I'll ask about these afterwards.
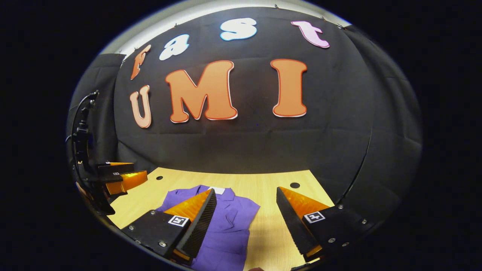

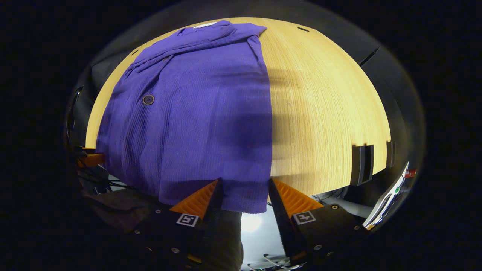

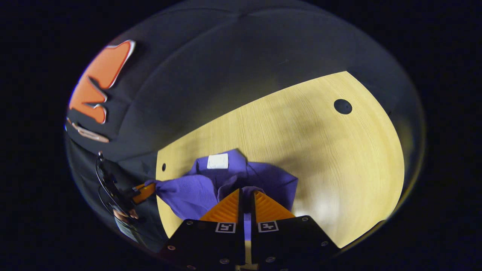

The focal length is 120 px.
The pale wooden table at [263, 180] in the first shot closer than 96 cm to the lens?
yes
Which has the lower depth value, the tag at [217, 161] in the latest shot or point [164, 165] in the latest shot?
the tag at [217, 161] in the latest shot
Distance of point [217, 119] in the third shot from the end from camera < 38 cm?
no
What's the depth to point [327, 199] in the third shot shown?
19.0 cm
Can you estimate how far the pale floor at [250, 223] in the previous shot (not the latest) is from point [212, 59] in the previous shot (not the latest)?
119.4 cm
